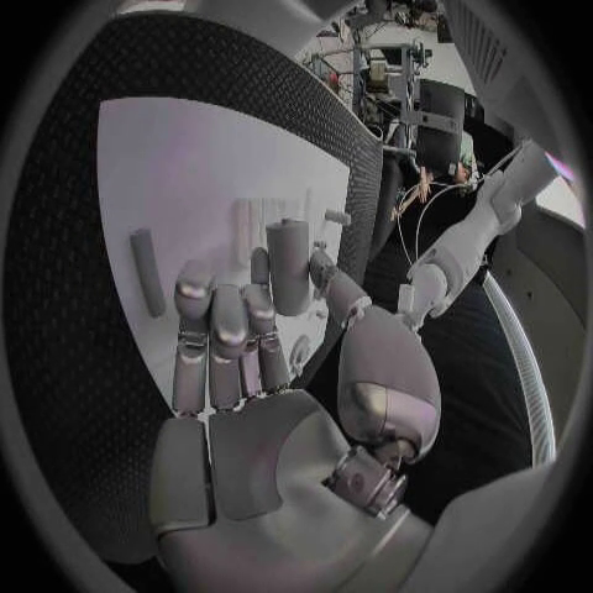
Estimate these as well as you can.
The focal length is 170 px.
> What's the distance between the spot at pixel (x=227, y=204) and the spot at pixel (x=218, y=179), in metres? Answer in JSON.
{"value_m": 0.02}
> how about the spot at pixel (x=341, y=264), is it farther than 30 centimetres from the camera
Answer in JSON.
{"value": true}
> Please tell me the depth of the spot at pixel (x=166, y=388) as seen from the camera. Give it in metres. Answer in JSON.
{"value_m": 0.12}
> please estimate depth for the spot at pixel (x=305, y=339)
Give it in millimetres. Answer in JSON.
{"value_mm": 335}
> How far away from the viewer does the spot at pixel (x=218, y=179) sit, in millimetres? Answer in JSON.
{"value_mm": 116}
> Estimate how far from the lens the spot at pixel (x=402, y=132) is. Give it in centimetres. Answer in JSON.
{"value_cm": 76}
